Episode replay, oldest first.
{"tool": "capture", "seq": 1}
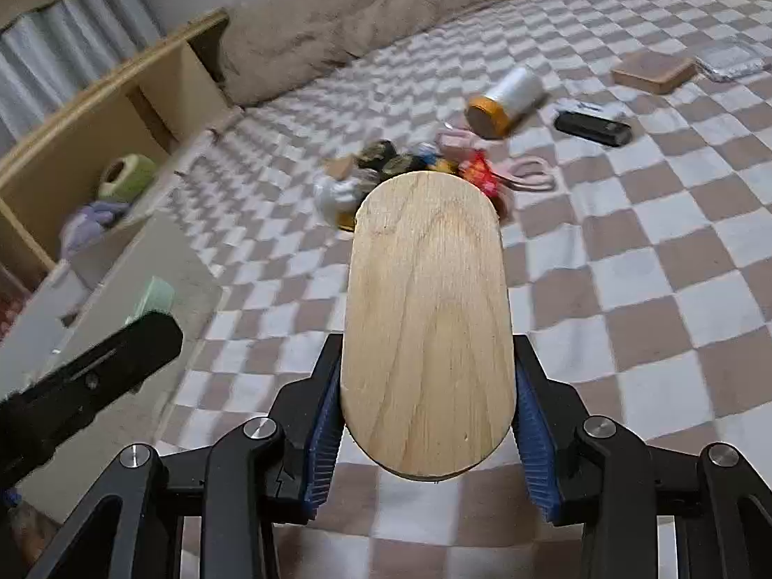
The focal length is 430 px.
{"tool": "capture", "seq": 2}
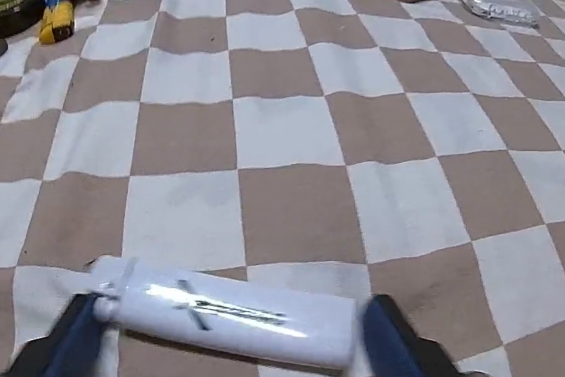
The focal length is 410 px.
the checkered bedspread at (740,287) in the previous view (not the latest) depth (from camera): 7 in.
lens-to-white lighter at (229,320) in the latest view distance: 4 in.
